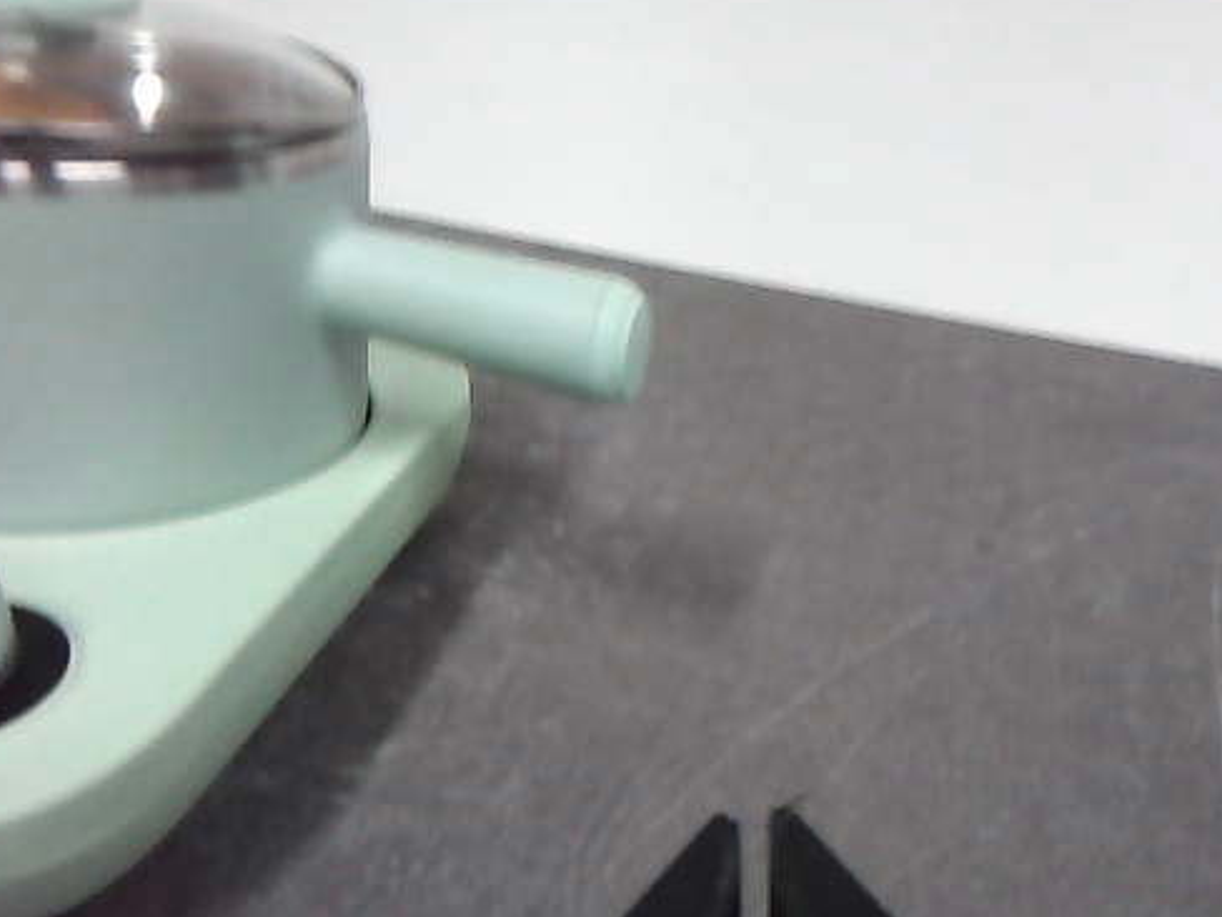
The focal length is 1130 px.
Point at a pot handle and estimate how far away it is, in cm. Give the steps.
Pixel: (489, 301)
Edge pixels: (310, 271), (650, 347)
Size in pixels = √((650 − 310)² + (347 − 271)²) = 348 px
Physical size ≈ 8.6 cm
Depth = focal length × physical size / size in pixels = 1130 × 8.6 / 348 = 27.9 cm
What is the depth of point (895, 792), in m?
0.323
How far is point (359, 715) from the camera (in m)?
0.317
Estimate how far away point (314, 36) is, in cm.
67.1
